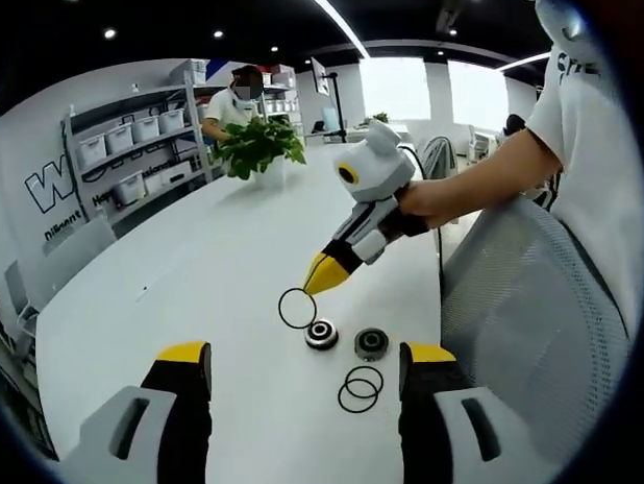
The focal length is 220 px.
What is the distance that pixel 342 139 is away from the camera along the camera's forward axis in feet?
6.795

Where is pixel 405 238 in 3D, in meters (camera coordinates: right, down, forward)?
(0.182, -0.008, 0.455)

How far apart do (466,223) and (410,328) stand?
231.8cm

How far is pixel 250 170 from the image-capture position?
80.7cm

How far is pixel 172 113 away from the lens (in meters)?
1.583

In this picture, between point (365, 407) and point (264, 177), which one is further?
point (264, 177)

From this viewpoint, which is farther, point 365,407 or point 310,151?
point 310,151

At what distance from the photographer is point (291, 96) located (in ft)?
12.794

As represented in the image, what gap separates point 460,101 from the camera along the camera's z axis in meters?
3.852

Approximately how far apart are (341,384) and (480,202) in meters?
0.288

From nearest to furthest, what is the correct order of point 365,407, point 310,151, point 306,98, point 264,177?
point 365,407 → point 264,177 → point 310,151 → point 306,98

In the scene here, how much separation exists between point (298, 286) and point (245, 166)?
0.624m

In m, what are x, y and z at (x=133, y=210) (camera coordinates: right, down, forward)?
(-1.703, -0.301, 1.448)

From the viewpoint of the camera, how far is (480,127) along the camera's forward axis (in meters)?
3.909

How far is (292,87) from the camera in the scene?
3654 mm

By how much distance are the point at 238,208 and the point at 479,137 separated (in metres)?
5.131

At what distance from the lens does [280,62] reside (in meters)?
3.896

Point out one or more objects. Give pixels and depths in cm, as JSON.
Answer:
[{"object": "potted plant", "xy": [257, 146], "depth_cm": 75.5}]
